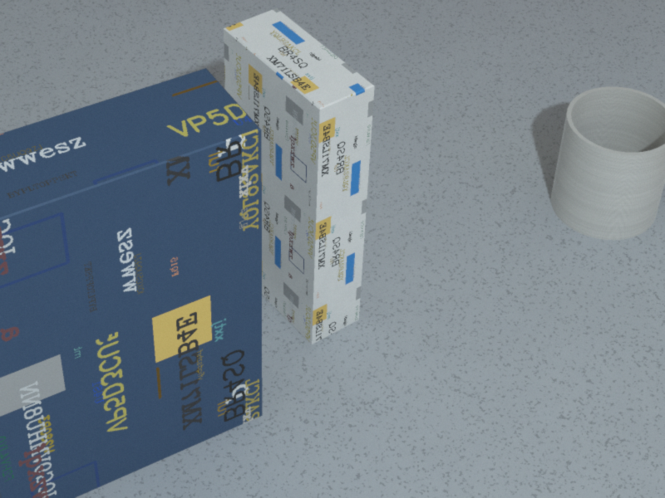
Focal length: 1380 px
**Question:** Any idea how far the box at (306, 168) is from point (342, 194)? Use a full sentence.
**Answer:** The direct distance between the box at (306, 168) and point (342, 194) works out to 0.031 meters.

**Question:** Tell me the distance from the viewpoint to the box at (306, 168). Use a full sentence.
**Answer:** The camera depth at the box at (306, 168) is 0.793 meters.

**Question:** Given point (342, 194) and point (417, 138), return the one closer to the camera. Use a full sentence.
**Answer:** Comparing point (342, 194) with point (417, 138), the nearer to the camera is point (342, 194).

